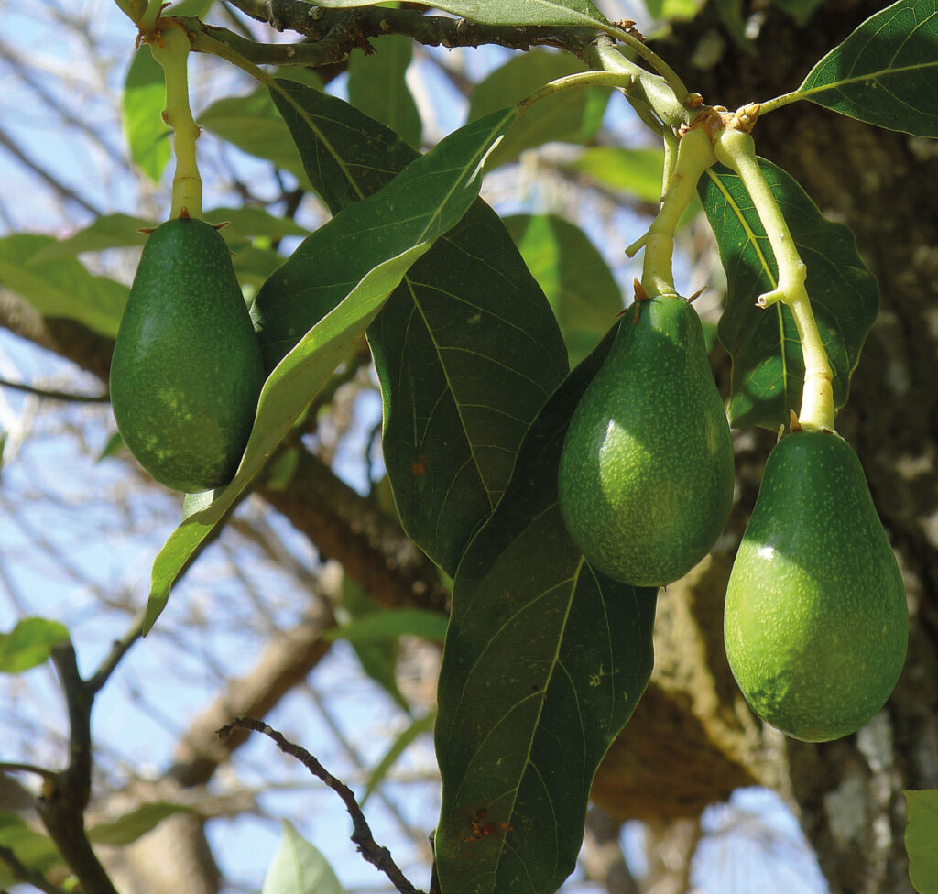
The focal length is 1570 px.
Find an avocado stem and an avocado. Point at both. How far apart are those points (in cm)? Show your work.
Avocado stem: pixel (788, 279), depth ~ 52.2 cm
Avocado: pixel (814, 594), depth ~ 48.9 cm
Gap across the image ~ 10.1 cm
Depth gap = 52.2 - 48.9 = 3.3 cm
Straight-line distance = sqrt(gap across the image**2 + depth gap**2) = sqrt(10.1**2 + 3.3**2) = 10.6 cm
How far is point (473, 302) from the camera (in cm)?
63.0
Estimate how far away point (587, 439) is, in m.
0.522
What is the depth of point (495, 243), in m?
0.624
